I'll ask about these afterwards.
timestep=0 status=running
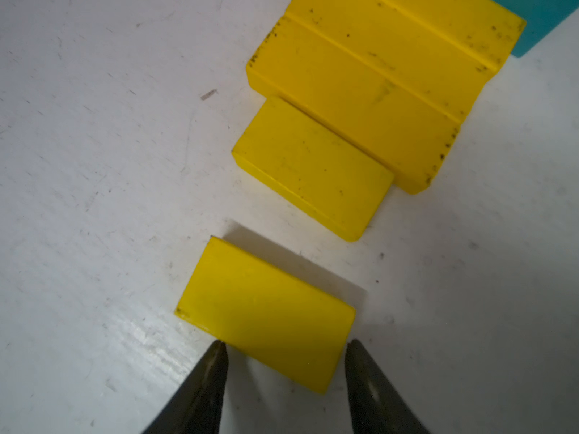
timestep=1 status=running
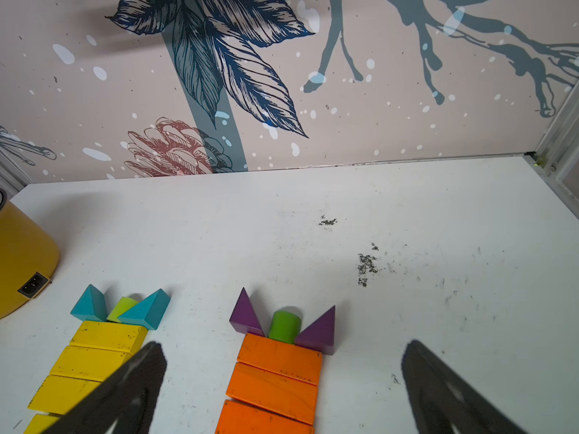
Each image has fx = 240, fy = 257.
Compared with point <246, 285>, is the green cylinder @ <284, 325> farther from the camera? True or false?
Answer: false
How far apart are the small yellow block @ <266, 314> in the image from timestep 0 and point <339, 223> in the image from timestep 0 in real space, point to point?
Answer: about 0.042 m
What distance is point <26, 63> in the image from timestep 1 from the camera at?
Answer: about 0.448 m
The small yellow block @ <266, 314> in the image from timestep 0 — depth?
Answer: about 0.090 m
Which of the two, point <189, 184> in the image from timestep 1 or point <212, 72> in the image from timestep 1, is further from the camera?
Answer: point <189, 184> in the image from timestep 1
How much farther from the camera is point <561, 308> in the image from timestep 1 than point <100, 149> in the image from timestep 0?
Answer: 0.163 m
